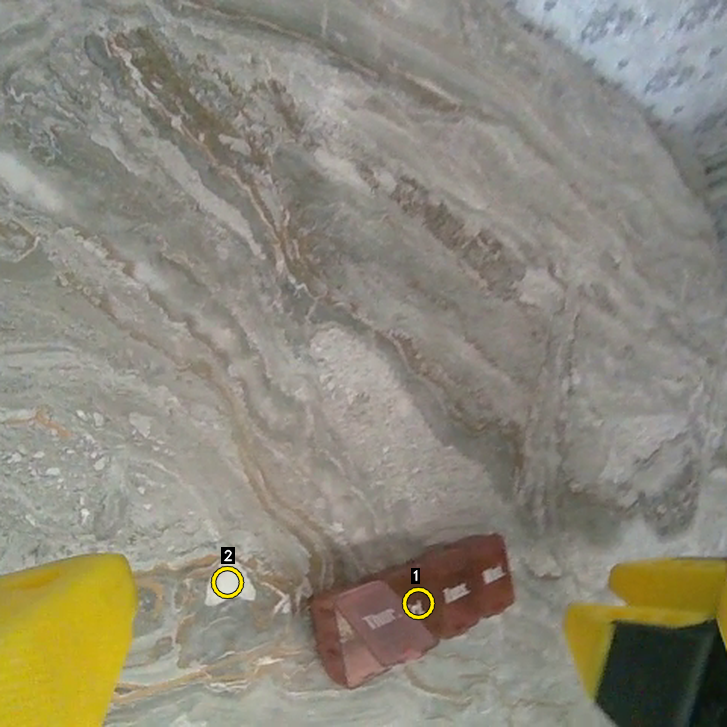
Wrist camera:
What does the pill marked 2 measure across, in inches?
0.7 in

